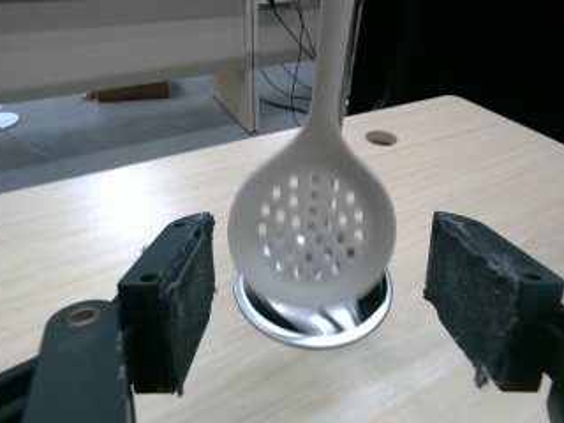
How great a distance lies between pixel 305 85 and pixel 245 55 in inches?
30.69

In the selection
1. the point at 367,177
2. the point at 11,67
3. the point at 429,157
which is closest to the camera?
the point at 367,177

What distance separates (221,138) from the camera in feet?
6.68

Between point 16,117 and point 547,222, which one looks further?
point 16,117

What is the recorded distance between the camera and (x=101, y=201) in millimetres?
454

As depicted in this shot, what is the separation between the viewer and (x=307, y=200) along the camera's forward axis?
8.75 inches

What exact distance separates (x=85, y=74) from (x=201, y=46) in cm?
49.5

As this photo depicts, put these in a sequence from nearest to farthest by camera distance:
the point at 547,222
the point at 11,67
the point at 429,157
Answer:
the point at 547,222, the point at 429,157, the point at 11,67

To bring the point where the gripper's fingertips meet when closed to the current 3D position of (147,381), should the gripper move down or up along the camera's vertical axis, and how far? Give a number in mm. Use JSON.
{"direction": "down", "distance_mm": 25}

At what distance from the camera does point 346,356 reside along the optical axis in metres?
0.30

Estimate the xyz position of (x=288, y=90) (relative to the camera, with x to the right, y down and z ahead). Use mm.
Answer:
(41, -782, 2478)

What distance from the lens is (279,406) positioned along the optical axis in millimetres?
270

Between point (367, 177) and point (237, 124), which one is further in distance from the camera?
point (237, 124)

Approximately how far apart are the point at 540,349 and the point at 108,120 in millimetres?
2365

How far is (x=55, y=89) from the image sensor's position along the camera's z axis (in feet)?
5.00

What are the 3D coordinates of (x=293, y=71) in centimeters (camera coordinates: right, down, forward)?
(7.8, -94.3, 257.2)

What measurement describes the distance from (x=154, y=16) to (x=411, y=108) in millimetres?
1276

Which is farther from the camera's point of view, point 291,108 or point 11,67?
point 291,108

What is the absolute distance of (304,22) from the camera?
6.021 feet

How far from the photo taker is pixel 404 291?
1.169 ft

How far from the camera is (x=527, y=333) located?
7.0cm

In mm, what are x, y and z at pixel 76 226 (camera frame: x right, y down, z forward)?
(-223, 16, 419)

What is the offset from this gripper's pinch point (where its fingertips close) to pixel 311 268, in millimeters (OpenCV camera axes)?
(5, 27, 117)

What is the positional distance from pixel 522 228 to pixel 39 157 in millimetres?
1995

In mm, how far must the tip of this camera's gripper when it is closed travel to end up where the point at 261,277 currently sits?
126

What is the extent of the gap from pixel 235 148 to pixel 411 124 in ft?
0.99

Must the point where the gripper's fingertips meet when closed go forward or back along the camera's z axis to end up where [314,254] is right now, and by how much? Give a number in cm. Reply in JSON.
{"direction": "forward", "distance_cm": 11.5}
